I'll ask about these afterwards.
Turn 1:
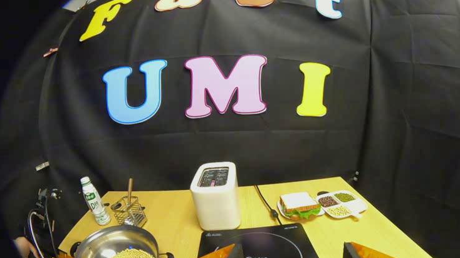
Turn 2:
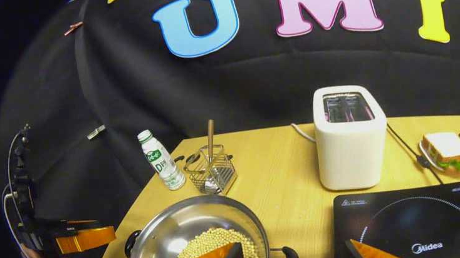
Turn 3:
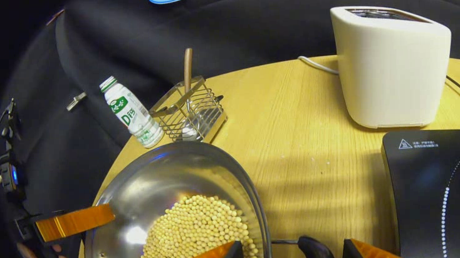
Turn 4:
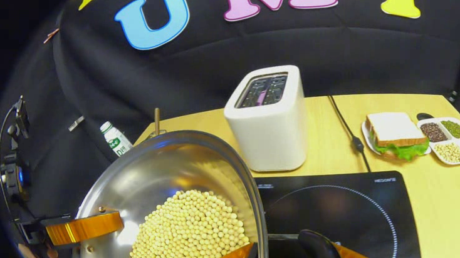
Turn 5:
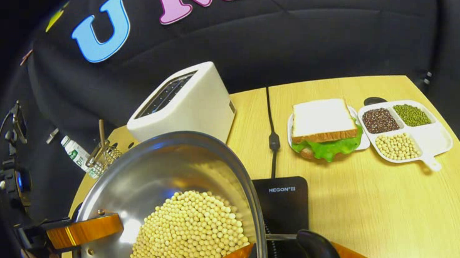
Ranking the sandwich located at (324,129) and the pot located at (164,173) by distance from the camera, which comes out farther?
The sandwich is further.
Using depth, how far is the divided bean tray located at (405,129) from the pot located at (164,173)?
Approximately 36.3 cm.
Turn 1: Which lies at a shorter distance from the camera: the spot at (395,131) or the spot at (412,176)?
The closer one is the spot at (412,176).
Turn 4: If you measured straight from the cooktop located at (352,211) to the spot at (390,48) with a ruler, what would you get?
The distance is about 64.7 cm.
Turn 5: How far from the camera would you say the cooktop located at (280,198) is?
That's 21.5 cm.
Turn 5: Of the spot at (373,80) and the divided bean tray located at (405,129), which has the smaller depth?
The divided bean tray located at (405,129) is in front.
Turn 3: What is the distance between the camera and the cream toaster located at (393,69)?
14.3 cm, roughly.
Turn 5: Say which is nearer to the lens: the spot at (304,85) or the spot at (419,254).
That's the spot at (419,254).
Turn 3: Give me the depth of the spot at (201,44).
About 59.2 cm.
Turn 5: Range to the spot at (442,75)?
Its depth is about 39.3 cm.
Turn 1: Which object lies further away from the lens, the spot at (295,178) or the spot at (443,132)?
Probably the spot at (295,178).
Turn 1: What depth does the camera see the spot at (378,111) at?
I'd say 83.8 cm.
